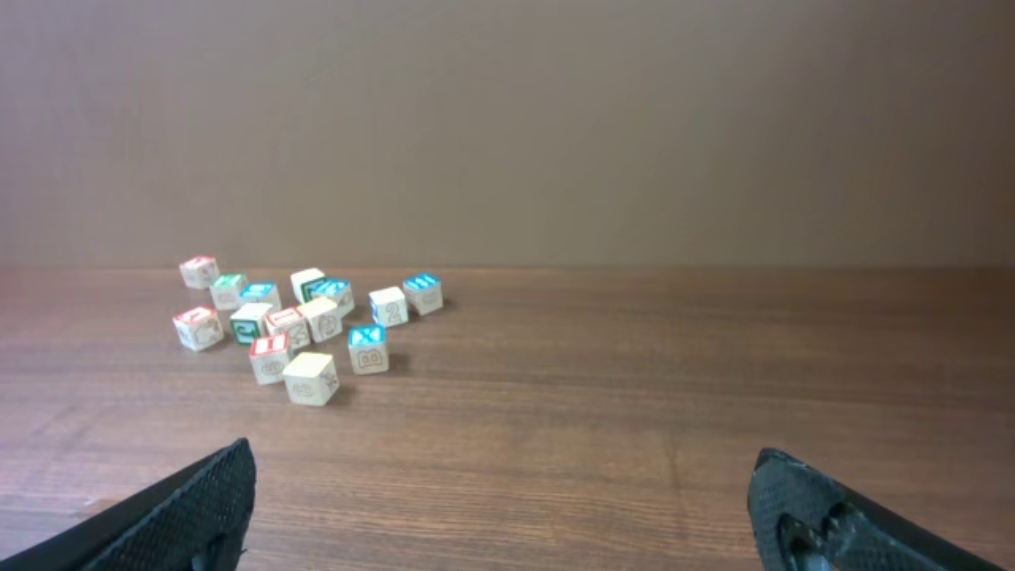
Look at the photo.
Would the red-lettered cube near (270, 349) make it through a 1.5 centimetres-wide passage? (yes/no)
No.
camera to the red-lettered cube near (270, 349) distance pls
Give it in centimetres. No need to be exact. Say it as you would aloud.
Forty-four centimetres.
